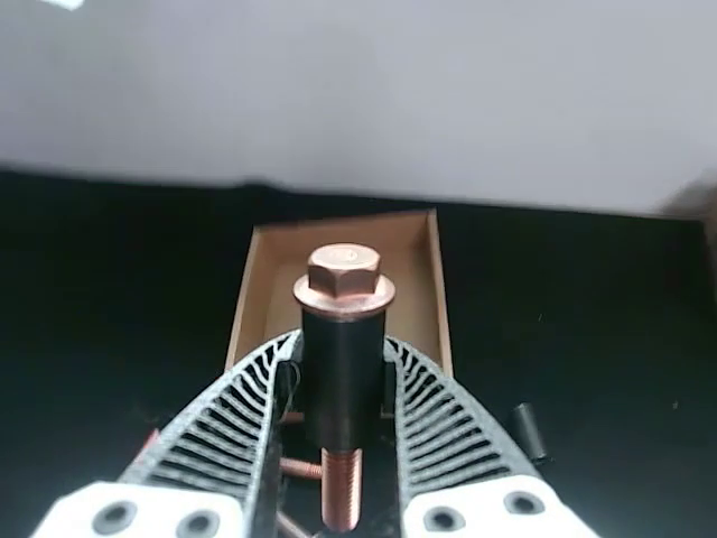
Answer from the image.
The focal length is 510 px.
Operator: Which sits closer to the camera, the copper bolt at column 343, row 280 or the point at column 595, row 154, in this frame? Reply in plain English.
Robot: The copper bolt at column 343, row 280, I think.
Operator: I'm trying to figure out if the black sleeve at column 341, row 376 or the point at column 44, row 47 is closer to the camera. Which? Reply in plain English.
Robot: The nearer one is the black sleeve at column 341, row 376.
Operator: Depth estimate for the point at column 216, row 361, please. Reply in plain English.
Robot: It's roughly 16.7 in from the lens.
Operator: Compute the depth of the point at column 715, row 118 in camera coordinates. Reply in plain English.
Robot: It's 14.0 in away.
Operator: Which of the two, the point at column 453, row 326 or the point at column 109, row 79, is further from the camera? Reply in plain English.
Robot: My answer is the point at column 109, row 79.
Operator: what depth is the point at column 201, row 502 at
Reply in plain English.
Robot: About 2.9 in from the camera.
